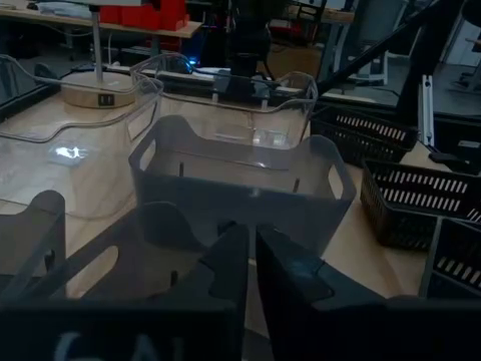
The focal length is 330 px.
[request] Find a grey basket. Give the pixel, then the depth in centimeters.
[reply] (x=234, y=191), 27cm
